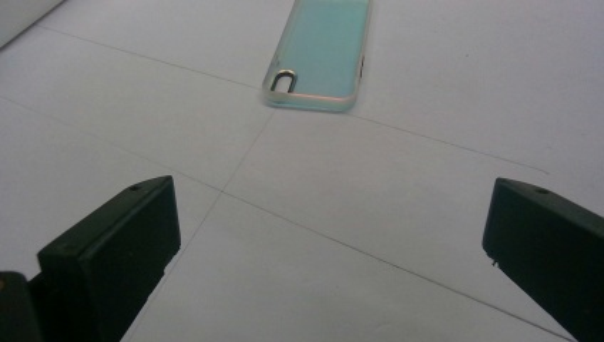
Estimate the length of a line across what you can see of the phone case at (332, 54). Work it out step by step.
Physical span ≈ 8.0 cm
Edges: (278, 46), (364, 59)
Apparent span = √((364 - 278)² + (59 - 46)²) = 87 px
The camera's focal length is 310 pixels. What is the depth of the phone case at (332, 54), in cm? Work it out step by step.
Distance = focal length × physical span / apparent span = 310 × 8.0 / 87 = 28.5 cm
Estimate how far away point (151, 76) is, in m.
0.286
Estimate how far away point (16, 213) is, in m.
0.227
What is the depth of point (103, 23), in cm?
33.8
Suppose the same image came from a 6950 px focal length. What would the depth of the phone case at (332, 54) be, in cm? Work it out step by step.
Distance = focal length × physical span / apparent span = 6950 × 8.0 / 87 = 639.1 cm
